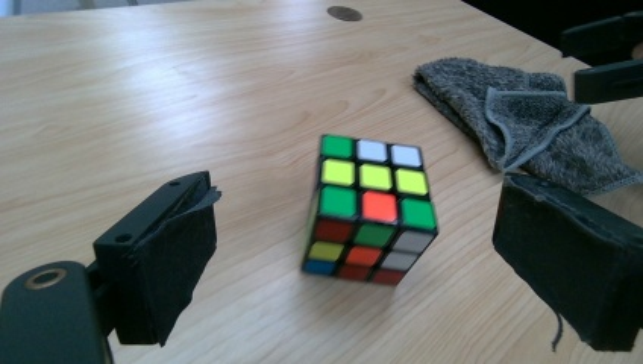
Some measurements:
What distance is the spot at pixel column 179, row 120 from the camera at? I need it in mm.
252 millimeters.
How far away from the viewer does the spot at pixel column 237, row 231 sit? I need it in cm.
19.5 centimeters.
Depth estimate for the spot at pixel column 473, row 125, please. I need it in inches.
11.0 inches.
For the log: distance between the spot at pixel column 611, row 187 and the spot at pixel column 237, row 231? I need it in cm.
27.5 centimeters.
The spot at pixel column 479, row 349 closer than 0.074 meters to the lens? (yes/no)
No.
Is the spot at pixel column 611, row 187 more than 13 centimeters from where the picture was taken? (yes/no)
Yes.
